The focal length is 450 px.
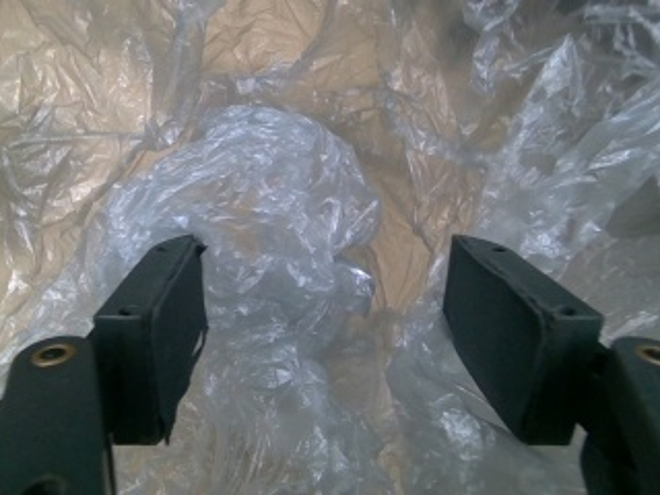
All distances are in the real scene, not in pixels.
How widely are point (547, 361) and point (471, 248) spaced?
1.27 inches

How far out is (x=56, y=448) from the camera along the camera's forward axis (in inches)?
1.93

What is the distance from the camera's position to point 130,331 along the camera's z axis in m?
0.070

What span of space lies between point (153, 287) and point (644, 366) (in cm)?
7.9

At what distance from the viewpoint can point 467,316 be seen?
0.101 metres

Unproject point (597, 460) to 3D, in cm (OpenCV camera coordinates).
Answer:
(4.1, 3.3, 7.2)

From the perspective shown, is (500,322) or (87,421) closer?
(87,421)

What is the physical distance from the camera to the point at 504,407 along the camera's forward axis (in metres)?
0.085

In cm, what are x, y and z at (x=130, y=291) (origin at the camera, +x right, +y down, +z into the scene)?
(-3.6, 0.8, 7.8)

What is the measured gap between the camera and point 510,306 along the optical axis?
85mm

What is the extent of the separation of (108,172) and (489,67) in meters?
0.154

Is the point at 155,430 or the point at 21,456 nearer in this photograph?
the point at 21,456

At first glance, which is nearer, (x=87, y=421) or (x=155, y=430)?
(x=87, y=421)

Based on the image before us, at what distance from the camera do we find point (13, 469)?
4.6cm

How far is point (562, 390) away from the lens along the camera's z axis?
78 millimetres

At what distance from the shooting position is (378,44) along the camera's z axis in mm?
182

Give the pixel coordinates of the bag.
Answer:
(285, 225)
